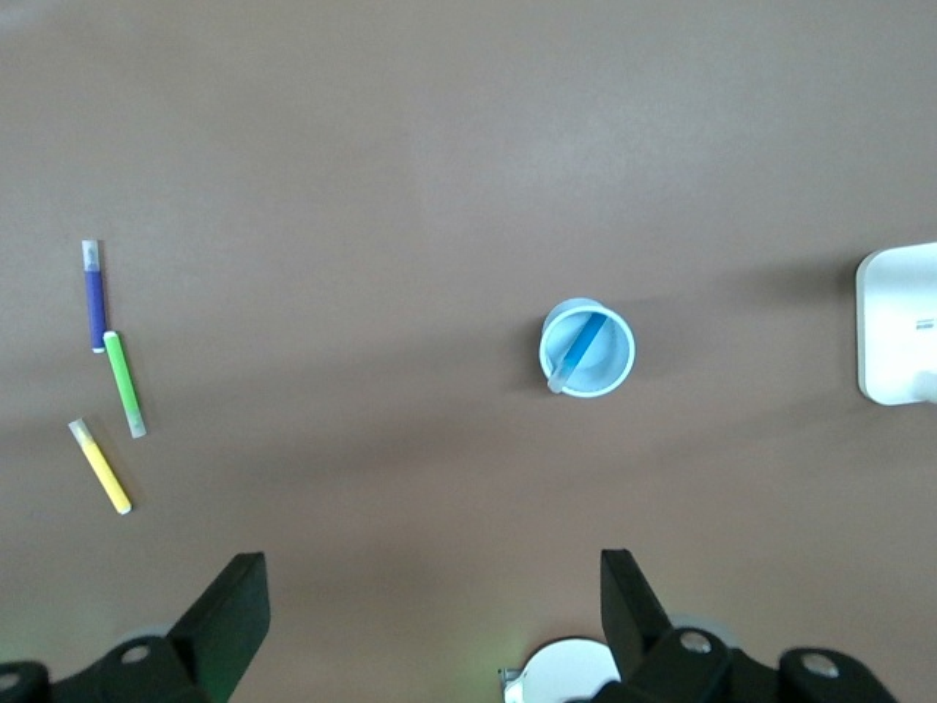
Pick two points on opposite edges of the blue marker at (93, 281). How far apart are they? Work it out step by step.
Actual size ≈ 13.2 cm
Endpoints: (90, 240), (100, 352)
Size in the image = sqrt((100 - 90)^2 + (352 - 240)^2) = 112 px
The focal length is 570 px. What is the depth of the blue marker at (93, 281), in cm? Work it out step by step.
Depth = focal length * actual size / size in the image = 570 * 13.2 / 112 = 67.2 cm
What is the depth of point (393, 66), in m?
0.599
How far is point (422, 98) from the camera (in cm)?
60.3
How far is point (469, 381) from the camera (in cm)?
66.0
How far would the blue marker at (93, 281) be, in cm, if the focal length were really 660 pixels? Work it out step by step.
Depth = focal length * actual size / size in the image = 660 * 13.2 / 112 = 77.8 cm
